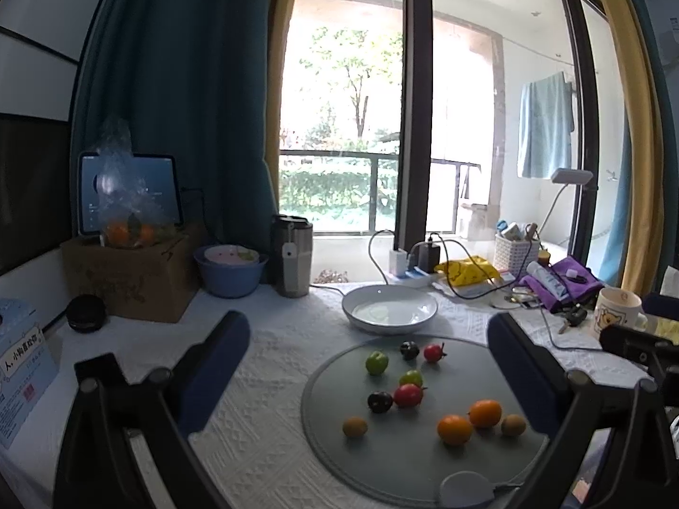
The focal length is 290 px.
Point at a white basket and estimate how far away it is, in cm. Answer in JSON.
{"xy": [511, 255], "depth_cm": 65.3}
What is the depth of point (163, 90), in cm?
47.2
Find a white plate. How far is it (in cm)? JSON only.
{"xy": [380, 309], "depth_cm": 55.4}
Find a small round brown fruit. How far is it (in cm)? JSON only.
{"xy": [514, 425], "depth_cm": 22.7}
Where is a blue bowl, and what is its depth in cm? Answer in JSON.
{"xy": [224, 281], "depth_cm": 51.2}
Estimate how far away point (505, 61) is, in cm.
197.7
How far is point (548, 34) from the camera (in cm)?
163.7
